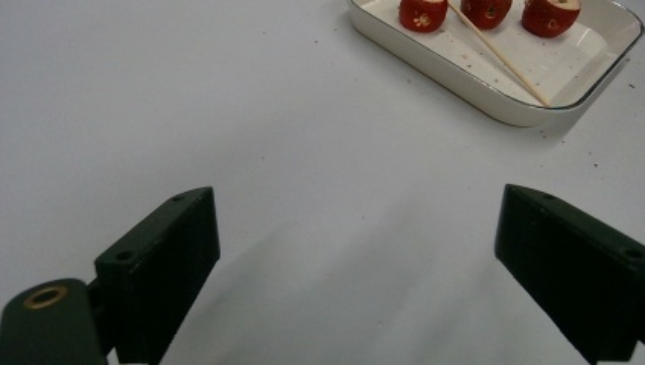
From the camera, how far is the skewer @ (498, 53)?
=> 20.0cm
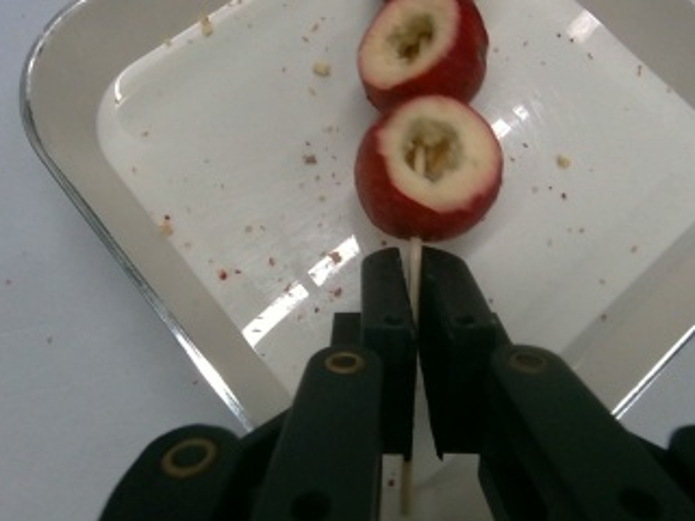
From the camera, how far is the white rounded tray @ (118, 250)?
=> 9.8cm
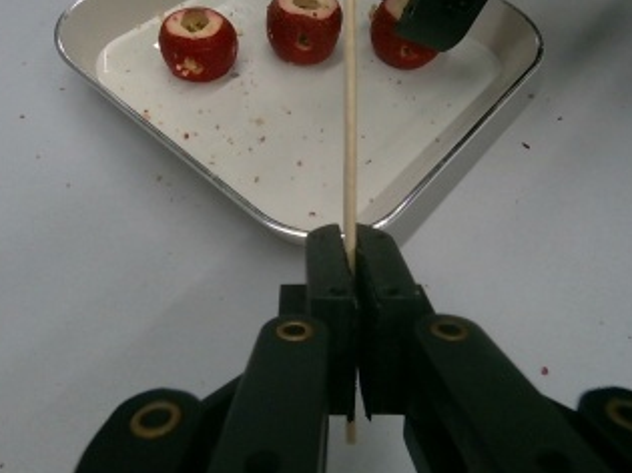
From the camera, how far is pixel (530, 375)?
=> 12.7cm
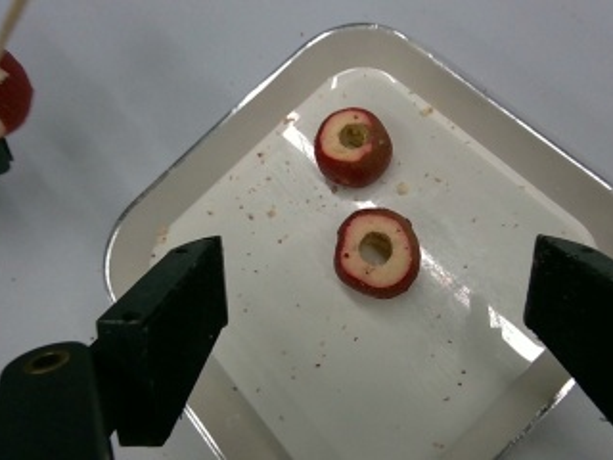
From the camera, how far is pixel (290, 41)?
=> 19.5cm
